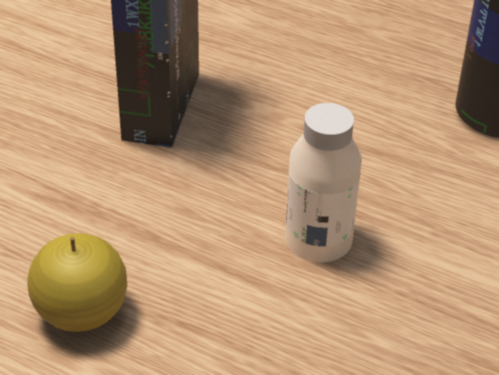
Q: For this image, determine the depth of the bottle @ (323, 185). [centimetres] Roughly is fine. Spell it out.
A: Seventy centimetres
Q: Checking: how far is point (277, 373) from my camera right now in centimetres? Roughly is fine. Spell it out.
A: Sixty-eight centimetres
Q: Determine whether point (368, 133) is positioned at a distance of less than 70 centimetres from the camera.
A: No
Q: For this image, determine the depth of point (328, 230). [centimetres] Roughly is fine. Spell it out.
A: Seventy-three centimetres
Q: please estimate depth for point (58, 279)
[centimetres] Roughly is fine. Spell it out.
A: Sixty-six centimetres
Q: So how far is point (328, 230) from the bottle @ (323, 185) in centimetres? Roughly is fine. Spell it out.
A: Four centimetres
Q: how far is point (359, 174) from point (368, 133) in real life
[centimetres] Roughly is fine. Spell it out.
A: Fourteen centimetres
Q: Point (277, 373) to point (139, 97), how far in centimetres? Roughly is fine. Spell it out.
A: Twenty-three centimetres
